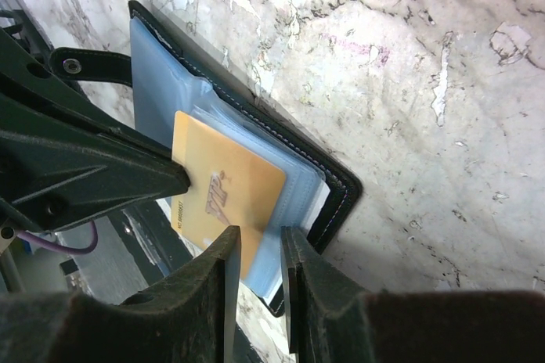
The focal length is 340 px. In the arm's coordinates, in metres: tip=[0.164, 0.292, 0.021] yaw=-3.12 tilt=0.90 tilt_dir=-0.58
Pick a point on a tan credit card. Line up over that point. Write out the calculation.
Tan credit card: pixel (237, 181)
Where the gripper would land: (267, 229)
Gap right in the picture ≈ -0.013 m
Gap up in the picture ≈ 0.020 m
Picture right, in the arm's axes = (cos(yaw), sin(yaw)) = (cos(-3.12), sin(-3.12)) = (-1.000, -0.022)
Picture up, in the arm's axes = (-sin(yaw), cos(yaw)) = (0.022, -1.000)
Move = gap right × picture right + gap up × picture up = -0.013 × (-1.000, -0.022) + 0.020 × (0.022, -1.000) = (0.013, -0.020) m
Target = tip + move = (0.164, 0.292) + (0.013, -0.020) = (0.177, 0.272) m
Length of the move = √(0.013² + (-0.020)²) = 0.024 m
Lined up before moving (within 0.02 m)? 0.024 ≥ 0.02, so no
